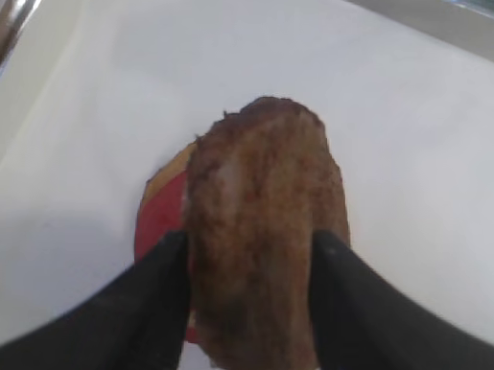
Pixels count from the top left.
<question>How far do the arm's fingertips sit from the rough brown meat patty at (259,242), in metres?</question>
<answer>0.008 m.</answer>
